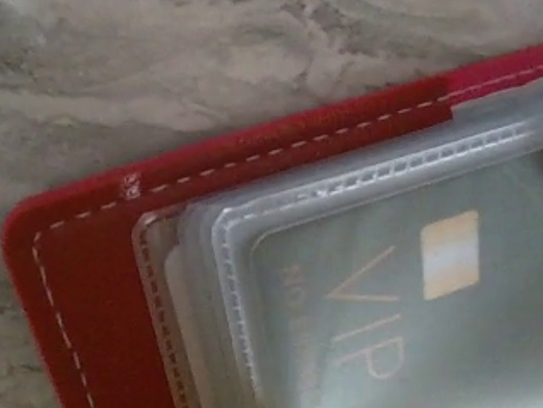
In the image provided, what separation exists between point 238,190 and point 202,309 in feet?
0.050

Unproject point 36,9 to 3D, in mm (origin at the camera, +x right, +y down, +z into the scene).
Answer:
(-24, -20, 70)

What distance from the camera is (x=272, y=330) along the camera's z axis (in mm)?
81

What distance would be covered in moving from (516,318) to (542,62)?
3.6 centimetres

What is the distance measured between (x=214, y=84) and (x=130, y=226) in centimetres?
1.9

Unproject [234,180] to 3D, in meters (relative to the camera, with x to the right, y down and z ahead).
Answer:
(-0.004, -0.003, 0.080)

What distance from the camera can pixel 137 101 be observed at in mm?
77

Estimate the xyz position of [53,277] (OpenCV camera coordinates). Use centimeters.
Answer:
(-2.5, 0.8, 7.6)

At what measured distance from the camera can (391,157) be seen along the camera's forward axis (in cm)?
8.2

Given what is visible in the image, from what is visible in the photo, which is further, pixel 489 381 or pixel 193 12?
pixel 489 381

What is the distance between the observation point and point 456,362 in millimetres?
93

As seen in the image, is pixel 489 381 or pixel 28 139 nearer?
pixel 28 139

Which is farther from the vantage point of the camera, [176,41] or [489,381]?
[489,381]

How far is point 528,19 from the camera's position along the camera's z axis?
9.4cm

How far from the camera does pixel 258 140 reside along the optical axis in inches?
3.18

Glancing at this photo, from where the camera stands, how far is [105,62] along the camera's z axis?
74 millimetres

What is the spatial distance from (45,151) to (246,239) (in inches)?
0.97

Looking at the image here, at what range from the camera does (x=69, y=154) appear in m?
0.076

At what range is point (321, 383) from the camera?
0.282 ft

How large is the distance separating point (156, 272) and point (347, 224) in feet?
0.077
